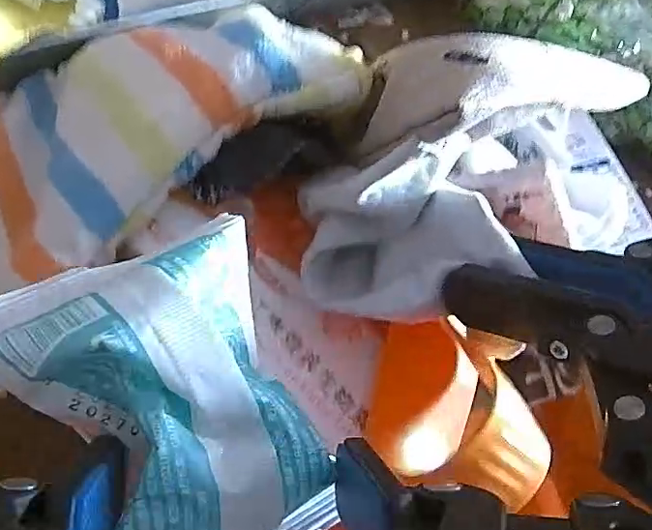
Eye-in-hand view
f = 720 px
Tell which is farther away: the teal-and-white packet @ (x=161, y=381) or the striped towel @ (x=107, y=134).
The striped towel
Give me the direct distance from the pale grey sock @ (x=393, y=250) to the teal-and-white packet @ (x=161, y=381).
9.6 cm
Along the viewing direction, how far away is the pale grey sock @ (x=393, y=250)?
21.4 cm
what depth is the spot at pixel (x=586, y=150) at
32.0 cm
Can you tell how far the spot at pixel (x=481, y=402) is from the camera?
19.4 cm
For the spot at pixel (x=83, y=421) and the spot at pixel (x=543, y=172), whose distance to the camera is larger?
The spot at pixel (x=543, y=172)
